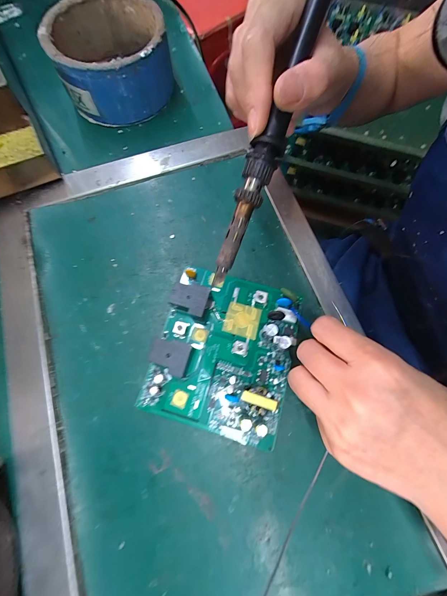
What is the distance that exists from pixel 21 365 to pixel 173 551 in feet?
0.609

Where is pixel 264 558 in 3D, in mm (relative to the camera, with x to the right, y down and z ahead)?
(28, 183, 189)

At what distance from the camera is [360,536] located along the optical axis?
0.194 meters

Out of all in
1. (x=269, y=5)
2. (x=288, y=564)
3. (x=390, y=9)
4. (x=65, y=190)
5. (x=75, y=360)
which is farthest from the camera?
(x=390, y=9)

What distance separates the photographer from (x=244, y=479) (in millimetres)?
202

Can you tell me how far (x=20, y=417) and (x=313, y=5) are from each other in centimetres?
34.6

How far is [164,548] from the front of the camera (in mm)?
192

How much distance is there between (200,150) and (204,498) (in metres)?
0.322

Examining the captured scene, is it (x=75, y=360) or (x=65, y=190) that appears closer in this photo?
(x=75, y=360)

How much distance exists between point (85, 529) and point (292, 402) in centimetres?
17.8

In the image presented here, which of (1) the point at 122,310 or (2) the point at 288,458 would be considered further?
(1) the point at 122,310

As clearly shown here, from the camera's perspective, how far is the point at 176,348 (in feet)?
0.683

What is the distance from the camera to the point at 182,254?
255 mm

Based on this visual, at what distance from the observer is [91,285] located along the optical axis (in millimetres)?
247

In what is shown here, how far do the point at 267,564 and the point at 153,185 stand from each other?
0.336 m

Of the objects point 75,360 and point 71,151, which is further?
point 71,151

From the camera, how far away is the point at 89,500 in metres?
0.198

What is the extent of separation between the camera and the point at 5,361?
0.734 feet

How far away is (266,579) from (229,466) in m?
0.072

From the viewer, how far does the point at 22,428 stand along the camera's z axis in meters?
0.208

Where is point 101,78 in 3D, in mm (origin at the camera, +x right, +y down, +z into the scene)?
(-116, -209, 241)

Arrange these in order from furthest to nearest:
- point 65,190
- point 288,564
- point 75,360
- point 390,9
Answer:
point 390,9 > point 65,190 > point 75,360 > point 288,564

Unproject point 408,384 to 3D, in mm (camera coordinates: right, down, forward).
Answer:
(96, 45, 137)
